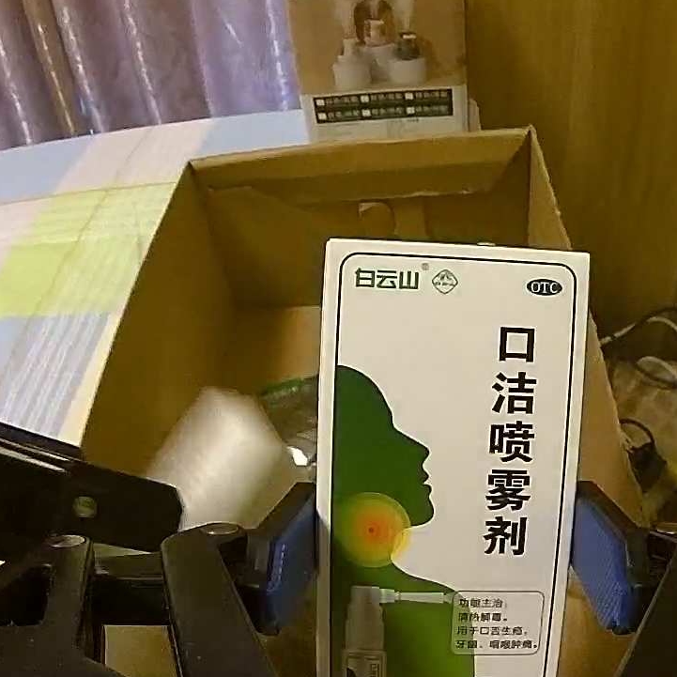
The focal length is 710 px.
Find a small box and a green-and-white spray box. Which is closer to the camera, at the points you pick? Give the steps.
Small box: at (376, 12), depth: about 47.2 cm
Green-and-white spray box: at (449, 423), depth: about 13.1 cm
Depths: 13.1 < 47.2
Closer to the camera: green-and-white spray box
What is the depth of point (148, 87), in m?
1.48
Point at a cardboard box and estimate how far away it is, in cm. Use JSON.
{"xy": [224, 300], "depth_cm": 45.6}
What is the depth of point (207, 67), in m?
1.51
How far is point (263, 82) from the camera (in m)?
1.54
